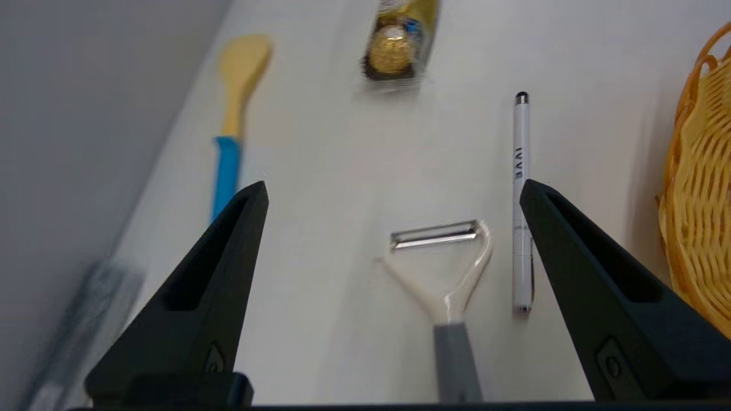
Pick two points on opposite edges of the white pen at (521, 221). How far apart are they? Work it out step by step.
Actual span ≈ 14.3 cm
Endpoints: (519, 92), (523, 312)
Span in pixels = √((523 − 519)² + (312 − 92)²) = 220 px
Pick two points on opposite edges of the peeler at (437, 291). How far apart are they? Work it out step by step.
Actual span ≈ 8.9 cm
Endpoints: (437, 226), (437, 380)
Span in pixels = 380 − 226 = 154 px
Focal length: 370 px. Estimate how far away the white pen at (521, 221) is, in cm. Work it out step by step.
Distance from the camera = focal length × actual span ÷ span in pixels = 370 × 14.3 ÷ 220 = 24.1 cm
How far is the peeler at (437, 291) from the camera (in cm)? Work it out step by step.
Distance from the camera = focal length × actual span ÷ span in pixels = 370 × 8.9 ÷ 154 = 21.4 cm
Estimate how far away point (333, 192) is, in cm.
25.8
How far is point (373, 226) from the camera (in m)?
0.24
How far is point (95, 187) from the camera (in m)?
0.26
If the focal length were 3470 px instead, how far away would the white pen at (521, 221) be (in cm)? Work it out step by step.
Distance from the camera = focal length × actual span ÷ span in pixels = 3470 × 14.3 ÷ 220 = 225.6 cm
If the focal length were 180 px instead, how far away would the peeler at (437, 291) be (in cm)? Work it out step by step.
Distance from the camera = focal length × actual span ÷ span in pixels = 180 × 8.9 ÷ 154 = 10.4 cm
